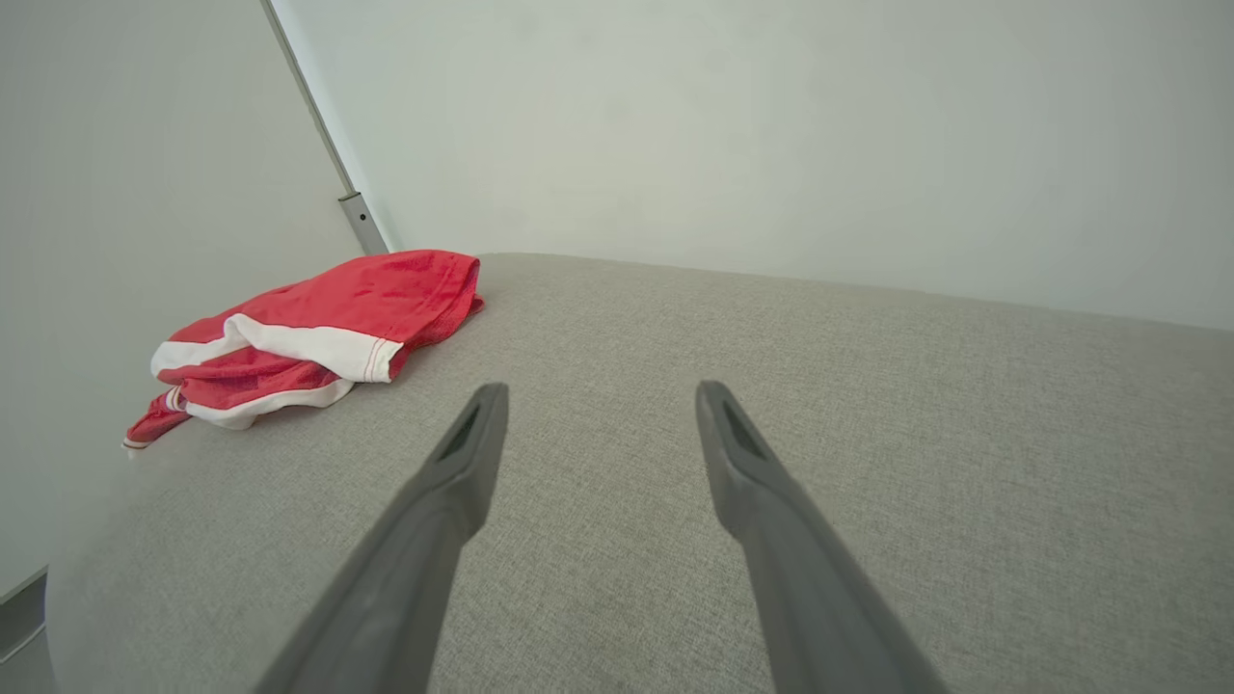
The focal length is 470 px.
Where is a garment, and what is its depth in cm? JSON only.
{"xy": [308, 338], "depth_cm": 33.0}
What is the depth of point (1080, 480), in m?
0.176
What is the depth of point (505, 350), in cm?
33.3
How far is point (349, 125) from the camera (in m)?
0.832
